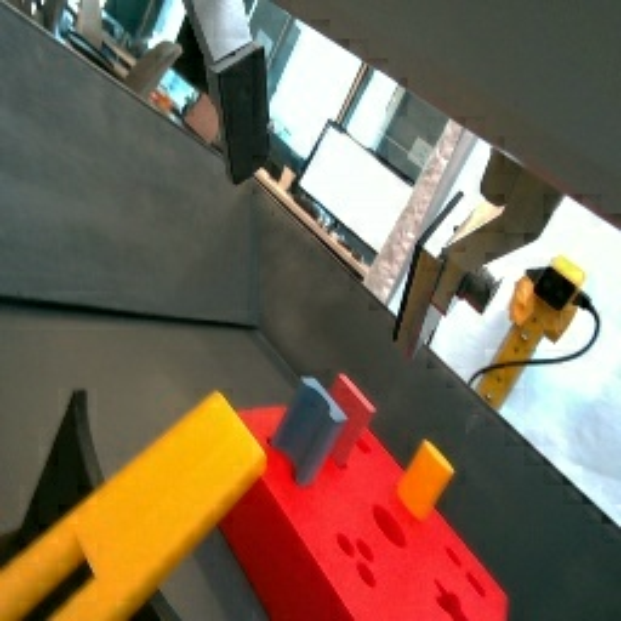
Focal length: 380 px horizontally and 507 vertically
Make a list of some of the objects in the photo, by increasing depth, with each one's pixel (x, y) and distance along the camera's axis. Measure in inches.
office chair: [105, 556], 5.6 in
red block with holes: [343, 544], 11.0 in
gray plastic peg: [311, 425], 11.8 in
office chair: [144, 76], 84.1 in
computer monitor: [365, 195], 97.1 in
computer monitor: [180, 90], 148.3 in

